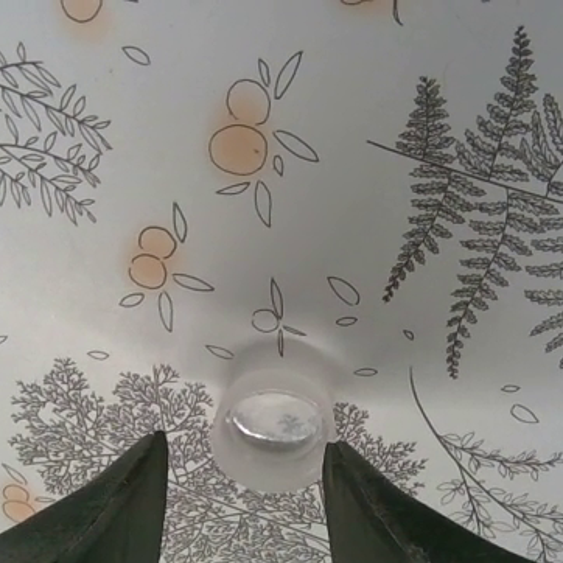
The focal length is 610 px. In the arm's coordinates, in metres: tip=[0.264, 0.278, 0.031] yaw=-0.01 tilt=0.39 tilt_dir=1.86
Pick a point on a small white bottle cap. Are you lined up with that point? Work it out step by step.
Small white bottle cap: pixel (274, 420)
Going straight down, the gripper lands at: (253, 411)
Offset right in the picture ~ 0.005 m
Offset up in the picture ~ -0.003 m
Picture right, in the arm's axes = (cos(yaw), sin(yaw)) = (cos(-0.01), sin(-0.01)) = (1.000, -0.010)
Picture up, in the arm's axes = (-sin(yaw), cos(yaw)) = (0.010, 1.000)
Move = offset right * picture right + offset up * picture up = 0.005 * (1.000, -0.010) + (-0.003) * (0.010, 1.000) = (0.005, -0.003) m
New position = tip + move = (0.264, 0.278) + (0.005, -0.003) = (0.269, 0.275) m
Length of the move = sqrt(0.005**2 + (-0.003)**2) = 0.006 m
Lined up (within 0.02 m)? 0.006 < 0.02, so yes
